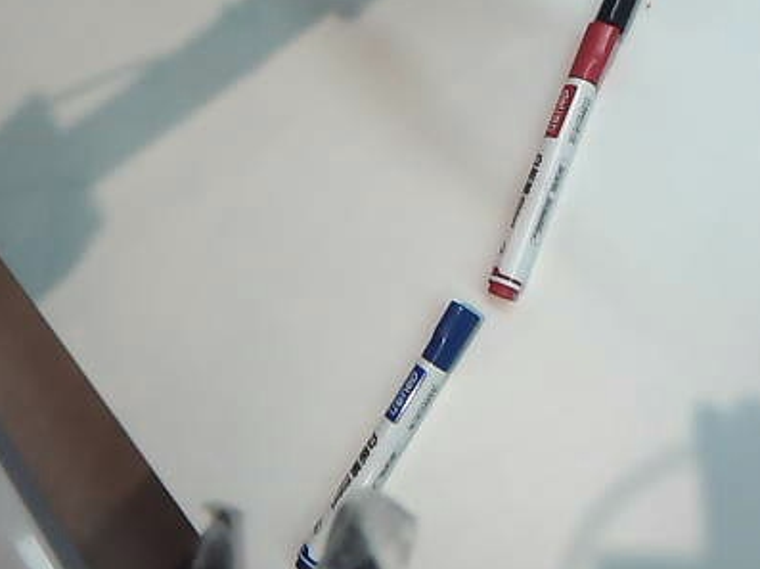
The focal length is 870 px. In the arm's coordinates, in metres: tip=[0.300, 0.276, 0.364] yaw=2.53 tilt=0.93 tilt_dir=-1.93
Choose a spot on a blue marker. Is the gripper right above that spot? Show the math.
Blue marker: at (460, 320)
Where the gripper would land: (588, 494)
Error right in the picture ≈ -0.053 m
Error up in the picture ≈ 0.075 m
Picture right, in the arm's axes = (cos(yaw), sin(yaw)) = (cos(2.53), sin(2.53)) = (-0.819, 0.574)
Picture up, in the arm's axes = (-sin(yaw), cos(yaw)) = (-0.574, -0.819)
Move = error right × picture right + error up × picture up = -0.053 × (-0.819, 0.574) + 0.075 × (-0.574, -0.819) = (0.000, -0.092) m
New position = tip + move = (0.300, 0.276) + (0.000, -0.092) = (0.300, 0.184) m
Length of the move = √(0.000² + (-0.092)²) = 0.092 m
Lined up (within 0.02 m)? 0.092 ≥ 0.02, so no
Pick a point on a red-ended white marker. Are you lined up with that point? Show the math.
Red-ended white marker: at (571, 113)
Where the gripper would land: (588, 494)
Error right in the picture ≈ 0.005 m
Error up in the picture ≈ 0.174 m
Picture right, in the arm's axes = (cos(yaw), sin(yaw)) = (cos(2.53), sin(2.53)) = (-0.819, 0.574)
Picture up, in the arm's axes = (-sin(yaw), cos(yaw)) = (-0.574, -0.819)
Move = error right × picture right + error up × picture up = 0.005 × (-0.819, 0.574) + 0.174 × (-0.574, -0.819) = (-0.104, -0.140) m
New position = tip + move = (0.300, 0.276) + (-0.104, -0.140) = (0.196, 0.136) m
Length of the move = √((-0.104)² + (-0.140)²) = 0.174 m
Lined up (within 0.02 m)? 0.174 ≥ 0.02, so no
